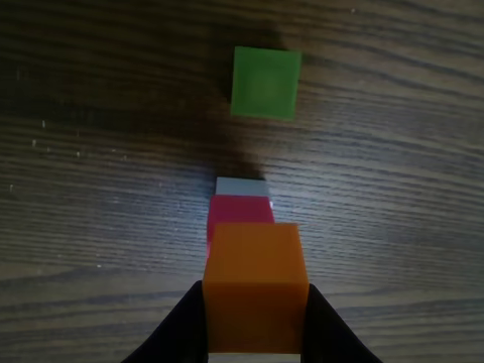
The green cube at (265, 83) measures 25 mm across.
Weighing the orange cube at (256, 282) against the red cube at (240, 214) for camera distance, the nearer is the orange cube.
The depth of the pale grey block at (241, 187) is 162 mm.
